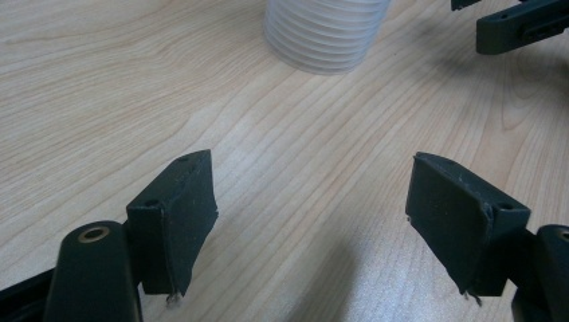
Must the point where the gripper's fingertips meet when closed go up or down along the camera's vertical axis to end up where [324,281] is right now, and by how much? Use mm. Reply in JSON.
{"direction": "down", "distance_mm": 36}

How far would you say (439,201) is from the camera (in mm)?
79

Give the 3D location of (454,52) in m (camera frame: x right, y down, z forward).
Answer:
(0.132, -0.085, 0.225)

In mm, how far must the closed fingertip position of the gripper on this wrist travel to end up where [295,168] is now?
20

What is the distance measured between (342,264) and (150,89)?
0.121 meters

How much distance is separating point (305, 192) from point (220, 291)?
0.170ft

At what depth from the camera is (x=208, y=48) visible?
0.563 ft

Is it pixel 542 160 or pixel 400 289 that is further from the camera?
pixel 542 160

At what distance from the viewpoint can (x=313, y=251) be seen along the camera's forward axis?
0.112m

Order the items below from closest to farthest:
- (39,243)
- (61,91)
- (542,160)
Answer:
(39,243)
(61,91)
(542,160)

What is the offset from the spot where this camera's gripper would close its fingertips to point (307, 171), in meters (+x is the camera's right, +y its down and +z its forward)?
(0.001, -0.003, 0.020)

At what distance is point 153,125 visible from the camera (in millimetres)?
132

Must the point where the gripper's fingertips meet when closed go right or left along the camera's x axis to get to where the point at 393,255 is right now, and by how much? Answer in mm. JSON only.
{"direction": "right", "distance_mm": 34}

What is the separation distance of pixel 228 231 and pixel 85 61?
0.389 feet

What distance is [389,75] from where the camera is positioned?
190mm

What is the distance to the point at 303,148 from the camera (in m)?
0.141

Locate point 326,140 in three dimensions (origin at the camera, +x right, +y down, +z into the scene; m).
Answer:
(0.021, -0.011, 0.146)

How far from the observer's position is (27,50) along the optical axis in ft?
0.475

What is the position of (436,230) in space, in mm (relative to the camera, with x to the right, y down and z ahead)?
(42, 19, 80)

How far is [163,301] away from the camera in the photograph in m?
0.091

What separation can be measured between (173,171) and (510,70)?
0.264 metres

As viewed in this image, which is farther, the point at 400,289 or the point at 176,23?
the point at 176,23

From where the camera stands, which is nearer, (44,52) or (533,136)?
(44,52)

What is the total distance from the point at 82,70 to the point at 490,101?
245 millimetres

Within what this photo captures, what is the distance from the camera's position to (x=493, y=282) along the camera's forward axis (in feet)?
0.221

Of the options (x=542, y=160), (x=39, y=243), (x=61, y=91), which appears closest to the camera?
(x=39, y=243)

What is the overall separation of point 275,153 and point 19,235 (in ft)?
0.318
